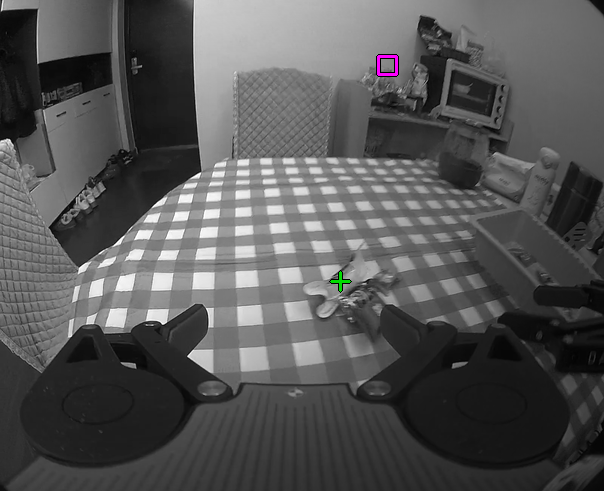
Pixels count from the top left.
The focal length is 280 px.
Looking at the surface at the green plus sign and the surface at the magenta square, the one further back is the surface at the magenta square.
